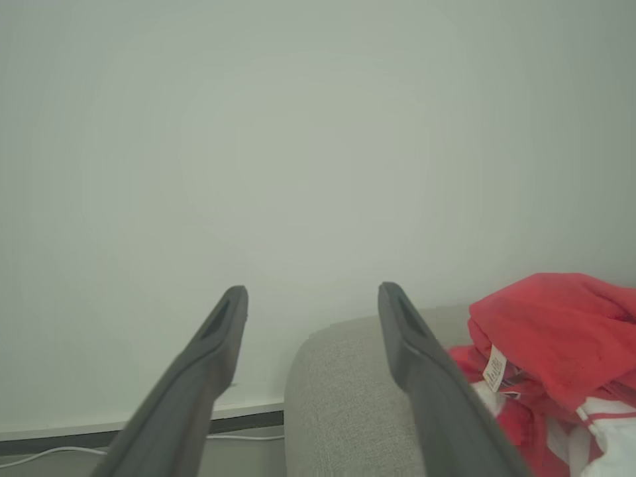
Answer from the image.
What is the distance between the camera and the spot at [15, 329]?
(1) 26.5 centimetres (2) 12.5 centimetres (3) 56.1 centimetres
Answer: 3
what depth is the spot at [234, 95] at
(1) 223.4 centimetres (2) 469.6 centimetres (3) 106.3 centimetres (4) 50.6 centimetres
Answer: 4
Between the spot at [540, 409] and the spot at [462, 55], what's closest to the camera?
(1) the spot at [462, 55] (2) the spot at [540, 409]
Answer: 2
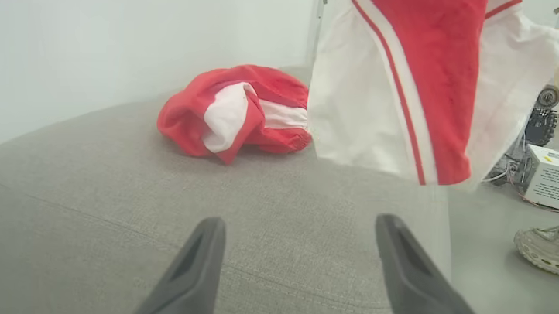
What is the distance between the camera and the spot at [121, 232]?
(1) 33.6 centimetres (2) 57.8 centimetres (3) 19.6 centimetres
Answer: 1
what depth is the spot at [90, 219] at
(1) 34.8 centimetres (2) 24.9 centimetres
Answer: 1
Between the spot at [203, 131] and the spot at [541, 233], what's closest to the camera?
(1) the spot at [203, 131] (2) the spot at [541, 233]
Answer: 1
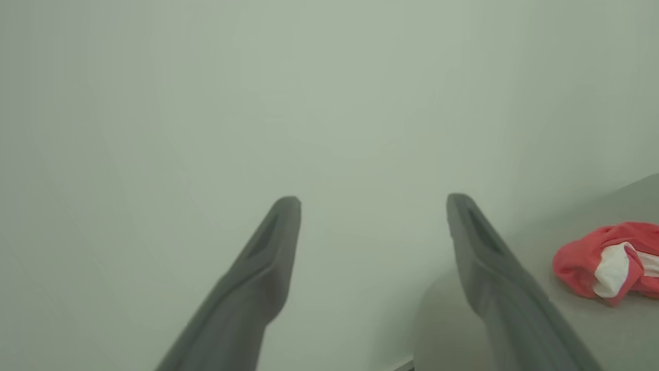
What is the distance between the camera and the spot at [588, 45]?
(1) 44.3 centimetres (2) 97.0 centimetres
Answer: 2
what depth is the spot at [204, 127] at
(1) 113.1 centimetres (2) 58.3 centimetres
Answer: 2
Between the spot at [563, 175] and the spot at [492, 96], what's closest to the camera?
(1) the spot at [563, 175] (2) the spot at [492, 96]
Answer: 2
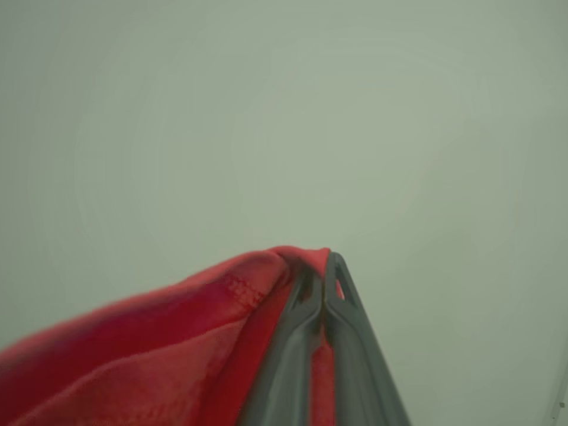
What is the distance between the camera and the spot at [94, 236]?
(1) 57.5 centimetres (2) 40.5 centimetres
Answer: 1
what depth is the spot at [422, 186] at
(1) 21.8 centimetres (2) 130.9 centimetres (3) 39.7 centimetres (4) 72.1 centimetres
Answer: 4
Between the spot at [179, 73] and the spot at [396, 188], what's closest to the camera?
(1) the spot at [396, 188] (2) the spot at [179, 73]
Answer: 2
